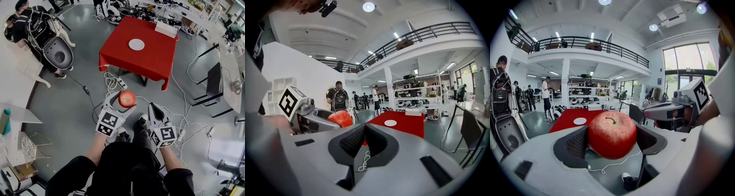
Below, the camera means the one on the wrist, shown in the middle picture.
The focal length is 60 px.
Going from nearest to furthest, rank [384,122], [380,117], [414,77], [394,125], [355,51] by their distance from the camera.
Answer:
[394,125] → [384,122] → [380,117] → [414,77] → [355,51]

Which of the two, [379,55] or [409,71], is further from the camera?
[409,71]

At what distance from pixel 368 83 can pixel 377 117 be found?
17.608 ft

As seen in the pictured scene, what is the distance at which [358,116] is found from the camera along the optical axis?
3187 mm

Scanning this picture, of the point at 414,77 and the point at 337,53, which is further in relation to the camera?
the point at 337,53

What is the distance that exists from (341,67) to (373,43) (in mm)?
3806

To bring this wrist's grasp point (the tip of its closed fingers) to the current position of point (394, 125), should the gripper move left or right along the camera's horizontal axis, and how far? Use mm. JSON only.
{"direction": "right", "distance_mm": 339}

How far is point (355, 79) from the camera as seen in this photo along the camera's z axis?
416.0cm

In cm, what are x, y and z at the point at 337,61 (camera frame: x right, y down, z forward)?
(-211.1, -245.8, 346.7)

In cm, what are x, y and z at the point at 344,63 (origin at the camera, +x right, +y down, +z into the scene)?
(-162.6, -243.3, 374.7)

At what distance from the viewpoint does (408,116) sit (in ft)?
2.434

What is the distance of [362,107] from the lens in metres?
5.446

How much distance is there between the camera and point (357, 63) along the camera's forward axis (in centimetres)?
685.4

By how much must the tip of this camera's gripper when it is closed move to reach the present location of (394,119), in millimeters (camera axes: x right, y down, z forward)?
(396, 289, 644)

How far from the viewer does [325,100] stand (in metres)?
1.621

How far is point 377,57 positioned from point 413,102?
3204 mm

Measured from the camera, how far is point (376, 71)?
305.7 cm

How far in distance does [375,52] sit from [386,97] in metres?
5.533

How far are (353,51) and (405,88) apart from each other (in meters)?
5.350

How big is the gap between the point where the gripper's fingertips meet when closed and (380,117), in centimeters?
91.4

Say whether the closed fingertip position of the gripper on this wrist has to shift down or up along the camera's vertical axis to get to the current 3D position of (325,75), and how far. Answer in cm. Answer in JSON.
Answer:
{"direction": "up", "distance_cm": 74.7}

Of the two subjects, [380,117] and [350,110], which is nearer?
[380,117]

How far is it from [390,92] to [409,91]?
1.015 metres

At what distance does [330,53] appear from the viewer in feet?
15.075

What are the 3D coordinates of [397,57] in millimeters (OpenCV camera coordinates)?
(1326, -1694, 2094)

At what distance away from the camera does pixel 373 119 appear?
884mm

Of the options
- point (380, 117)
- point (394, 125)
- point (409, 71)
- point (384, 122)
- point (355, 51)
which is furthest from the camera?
point (355, 51)
